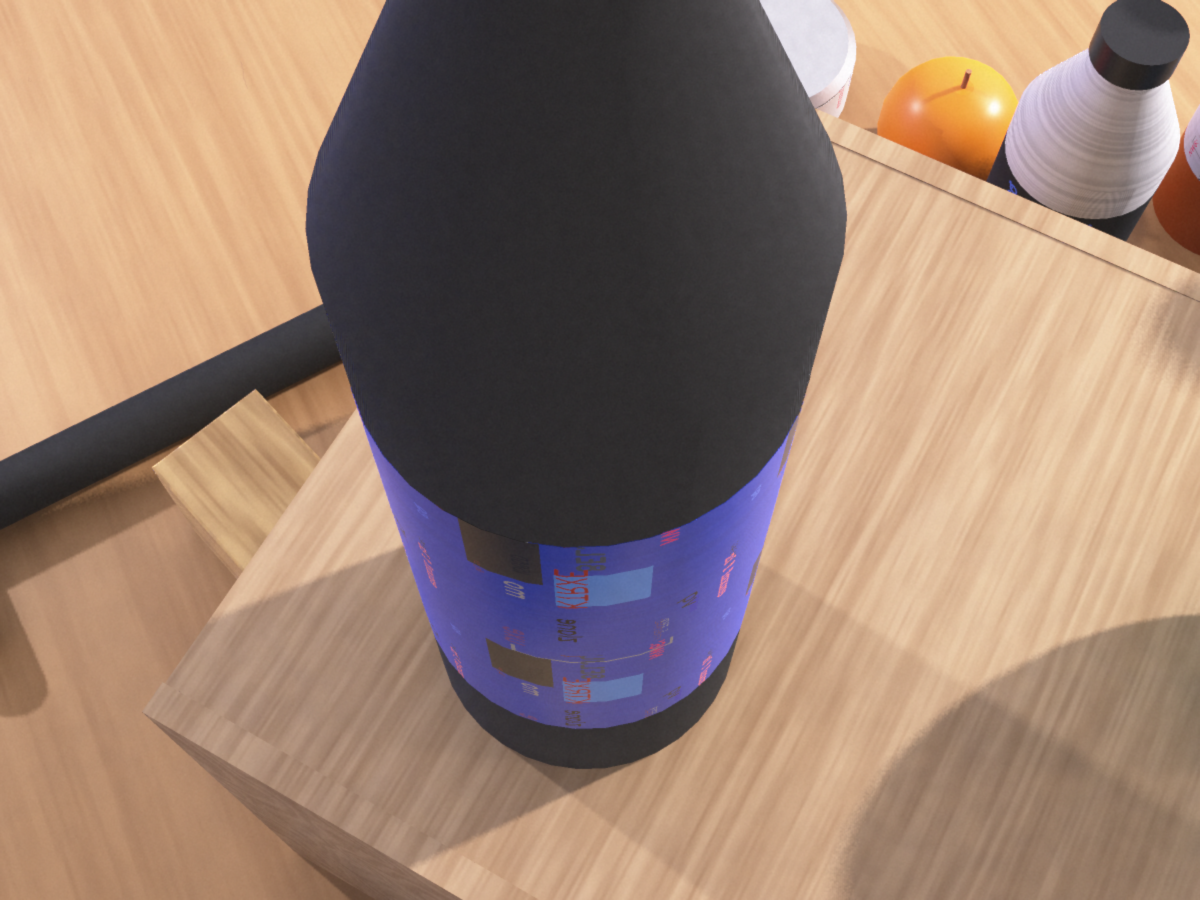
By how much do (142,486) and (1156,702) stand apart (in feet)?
1.352

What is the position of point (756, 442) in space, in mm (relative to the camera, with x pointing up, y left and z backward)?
(1, -23, -213)

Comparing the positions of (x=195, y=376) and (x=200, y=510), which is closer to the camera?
(x=200, y=510)

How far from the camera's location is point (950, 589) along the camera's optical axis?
377mm

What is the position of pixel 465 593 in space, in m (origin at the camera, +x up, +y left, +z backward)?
(-0.025, 0.024, -0.259)

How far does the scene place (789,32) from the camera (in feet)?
2.181

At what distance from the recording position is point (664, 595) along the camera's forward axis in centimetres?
25.0

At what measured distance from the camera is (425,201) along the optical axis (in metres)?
0.172

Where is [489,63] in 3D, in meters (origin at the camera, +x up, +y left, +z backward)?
(0.041, 0.012, -0.156)

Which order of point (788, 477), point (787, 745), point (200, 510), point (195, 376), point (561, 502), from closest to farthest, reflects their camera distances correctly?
1. point (561, 502)
2. point (787, 745)
3. point (788, 477)
4. point (200, 510)
5. point (195, 376)

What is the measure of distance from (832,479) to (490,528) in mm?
187

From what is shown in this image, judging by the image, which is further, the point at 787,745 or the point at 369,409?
the point at 787,745

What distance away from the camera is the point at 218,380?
0.601 m

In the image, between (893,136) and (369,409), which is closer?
(369,409)

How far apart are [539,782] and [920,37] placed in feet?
1.579

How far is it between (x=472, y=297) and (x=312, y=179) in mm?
42

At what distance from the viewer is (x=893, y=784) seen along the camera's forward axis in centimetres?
35.6

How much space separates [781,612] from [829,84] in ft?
1.146

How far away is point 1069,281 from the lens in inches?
16.41

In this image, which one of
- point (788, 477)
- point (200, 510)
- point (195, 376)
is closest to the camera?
point (788, 477)

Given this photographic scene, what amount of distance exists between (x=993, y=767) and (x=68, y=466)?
15.41 inches

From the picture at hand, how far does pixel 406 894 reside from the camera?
429 millimetres

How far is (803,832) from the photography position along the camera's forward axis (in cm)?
35.1
